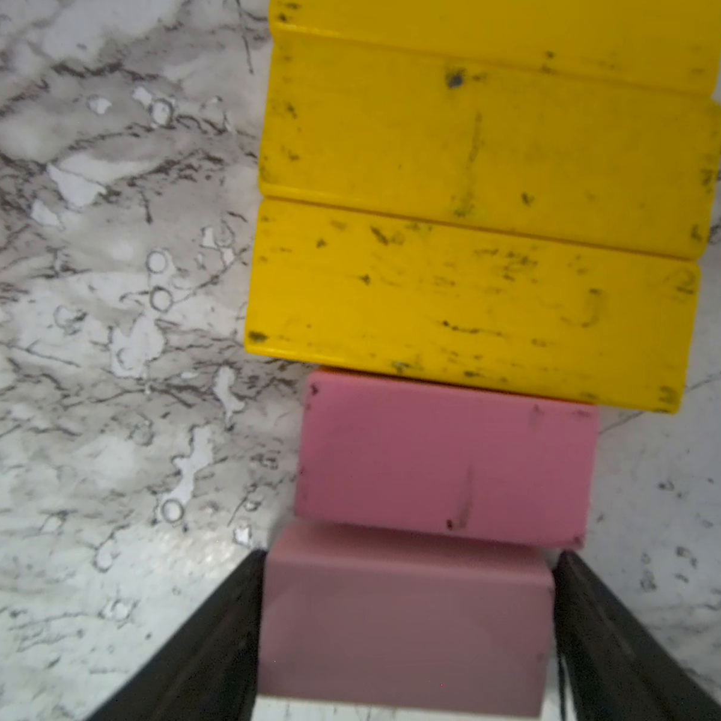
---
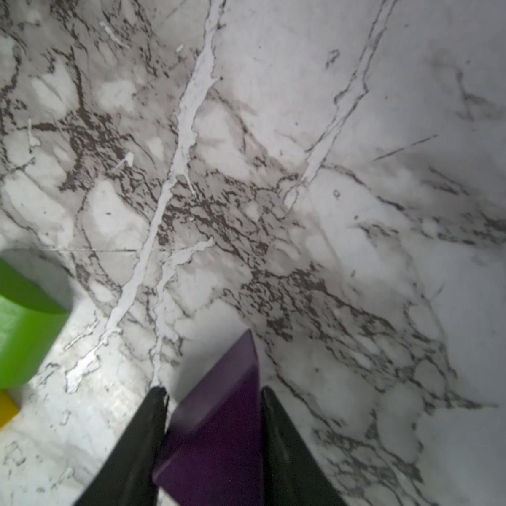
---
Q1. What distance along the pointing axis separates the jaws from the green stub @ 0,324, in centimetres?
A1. 0.8cm

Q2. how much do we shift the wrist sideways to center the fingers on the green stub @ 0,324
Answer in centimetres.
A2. 6.9cm to the left

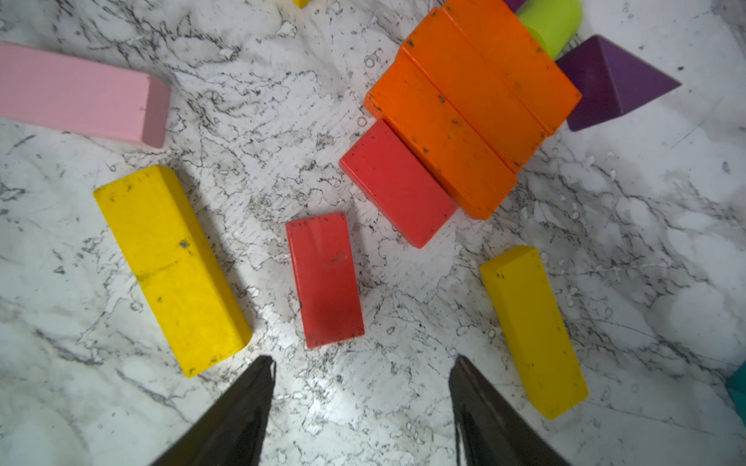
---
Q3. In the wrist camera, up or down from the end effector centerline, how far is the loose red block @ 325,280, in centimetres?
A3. 0.7cm up

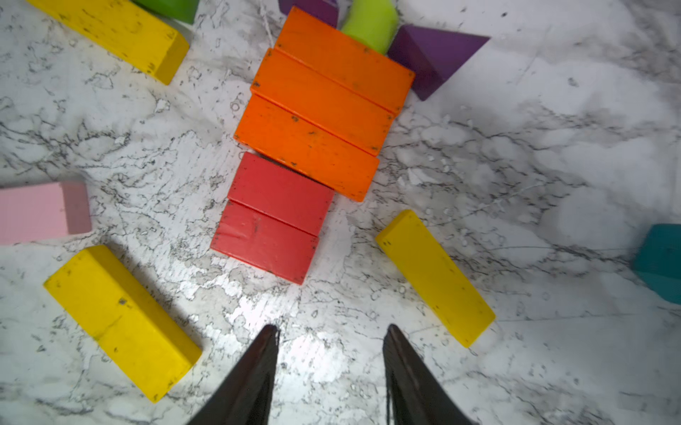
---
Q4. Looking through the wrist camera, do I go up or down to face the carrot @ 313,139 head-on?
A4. up

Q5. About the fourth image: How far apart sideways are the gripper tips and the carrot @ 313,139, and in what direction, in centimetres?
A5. 1.3cm to the left

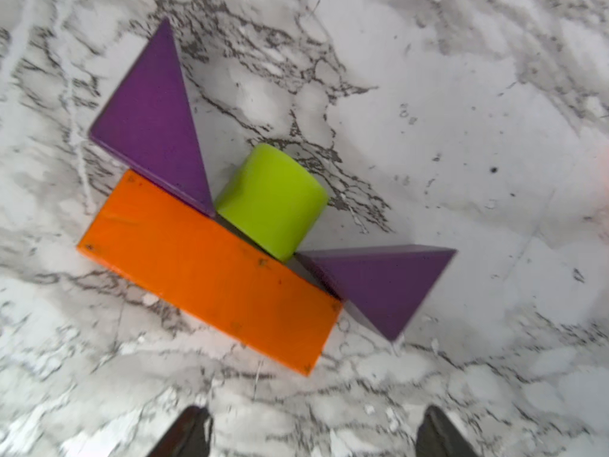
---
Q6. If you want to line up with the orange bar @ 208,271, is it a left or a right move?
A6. left

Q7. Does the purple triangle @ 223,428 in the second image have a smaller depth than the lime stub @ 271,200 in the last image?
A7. yes

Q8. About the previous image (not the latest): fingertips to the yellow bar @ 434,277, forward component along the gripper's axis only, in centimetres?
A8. 5.8cm

